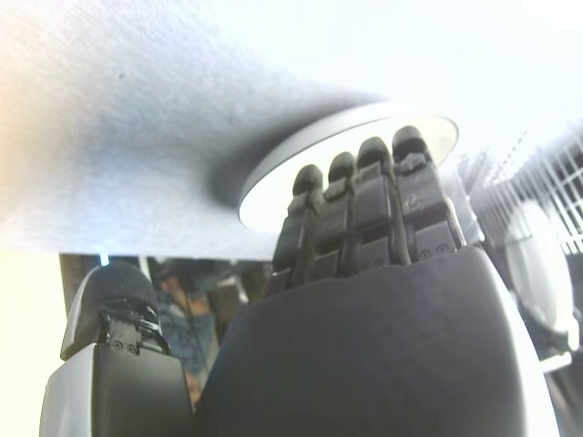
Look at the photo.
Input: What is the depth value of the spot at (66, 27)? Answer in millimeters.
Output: Close to 105 millimeters.
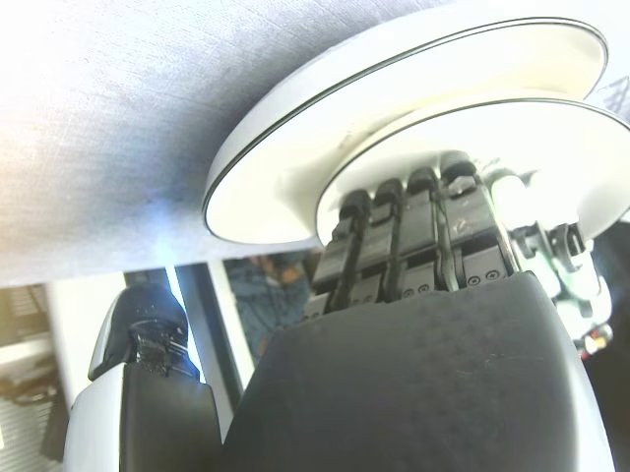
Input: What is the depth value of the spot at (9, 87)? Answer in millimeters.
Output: Close to 94 millimeters.
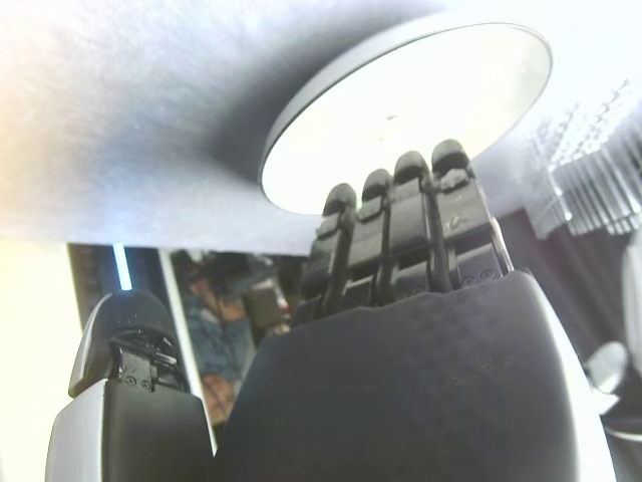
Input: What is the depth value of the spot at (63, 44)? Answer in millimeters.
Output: Close to 120 millimeters.
